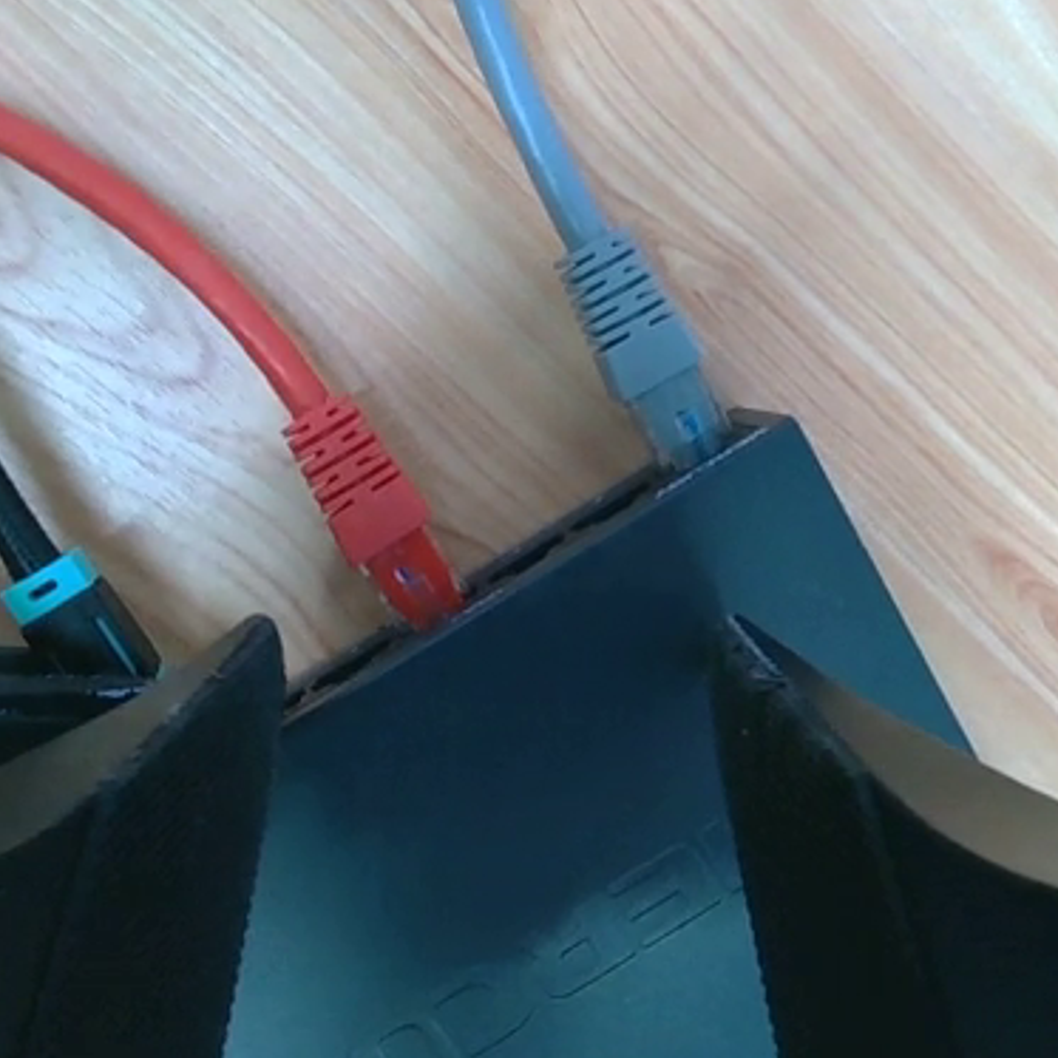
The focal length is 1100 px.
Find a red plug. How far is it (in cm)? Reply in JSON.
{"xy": [375, 511], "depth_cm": 15.4}
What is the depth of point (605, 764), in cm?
15.1
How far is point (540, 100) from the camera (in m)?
0.16
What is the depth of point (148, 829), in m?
0.09
